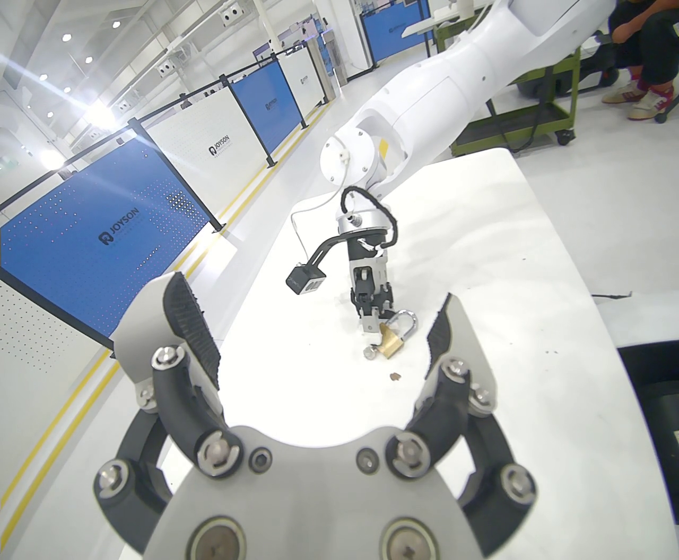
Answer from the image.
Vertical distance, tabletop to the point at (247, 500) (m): 0.276
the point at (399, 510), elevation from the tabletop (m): 0.267
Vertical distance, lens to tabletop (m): 0.333
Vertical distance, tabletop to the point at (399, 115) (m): 0.241
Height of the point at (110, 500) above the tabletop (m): 0.285
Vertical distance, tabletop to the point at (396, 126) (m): 0.233
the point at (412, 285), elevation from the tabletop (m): 0.000
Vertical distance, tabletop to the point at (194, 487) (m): 0.281
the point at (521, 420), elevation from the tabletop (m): 0.000
